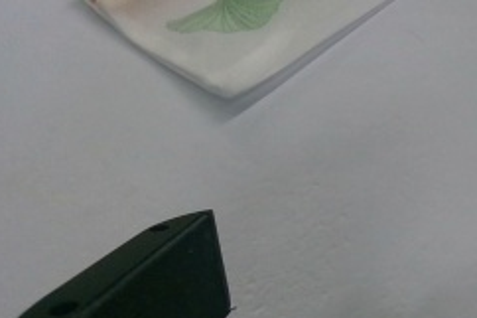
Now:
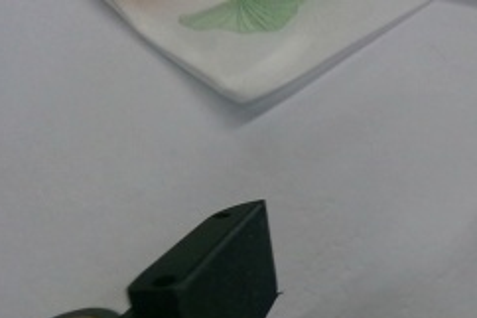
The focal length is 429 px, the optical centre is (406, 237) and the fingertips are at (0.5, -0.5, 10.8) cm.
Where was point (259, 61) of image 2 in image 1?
[243, 57]
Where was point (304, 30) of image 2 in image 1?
[286, 25]
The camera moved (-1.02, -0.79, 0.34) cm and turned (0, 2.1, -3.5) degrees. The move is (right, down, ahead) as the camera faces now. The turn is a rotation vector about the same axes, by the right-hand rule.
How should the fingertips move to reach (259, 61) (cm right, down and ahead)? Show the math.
Same point in image 1: (243, 57)
Lens distortion: small
With the camera's turn undone = (243, 57) rotated by (0, -2.1, 3.5) degrees = (236, 44)
Disparity in x = 236 − 259 = -23 px
Pixels from centre = 236 − 406 = -170 px
Depth = (focal length × move right − pixels from centre × move ahead) ÷ disparity = (429 × (-1.02) − (-170) × 0.34) ÷ (-23) = (-437.58 − (-57.8)) ÷ (-23) = -379.78 ÷ (-23) = 16.5 cm
Right of the camera = (x − centre x) × depth ÷ focal length = (259 − 406) × 16.5 ÷ 429 = -5.7 cm
Down from the camera = (y − centre y) × depth ÷ focal length = (61 − 237) × 16.5 ÷ 429 = -6.8 cm
From the fingertips = (right, down, depth) − fingertips = (-5.7, -6.8, 16.5) − (0.5, -0.5, 10.8) = (-6.2, -6.3, 5.7) cm
If I closed now, would that point be between the fingertips? no
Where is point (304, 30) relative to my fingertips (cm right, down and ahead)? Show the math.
Same point in image 1: (286, 25)
Lens distortion: small
With the camera's turn undone = (286, 25) rotated by (0, -2.1, 3.5) degrees = (282, 15)
Disparity in x = 282 − 304 = -22 px
Pixels from centre = 282 − 406 = -124 px
Depth = (focal length × move right − pixels from centre × move ahead) ÷ disparity = (429 × (-1.02) − (-124) × 0.34) ÷ (-22) = (-437.58 − (-42.16)) ÷ (-22) = -395.42 ÷ (-22) = 18.0 cm
Right of the camera = (x − centre x) × depth ÷ focal length = (304 − 406) × 18.0 ÷ 429 = -4.3 cm
Down from the camera = (y − centre y) × depth ÷ focal length = (30 − 237) × 18.0 ÷ 429 = -8.7 cm
From the fingertips = (right, down, depth) − fingertips = (-4.3, -8.7, 18.0) − (0.5, -0.5, 10.8) = (-4.8, -8.2, 7.2) cm
If I closed now, would that point be between the fingertips? no
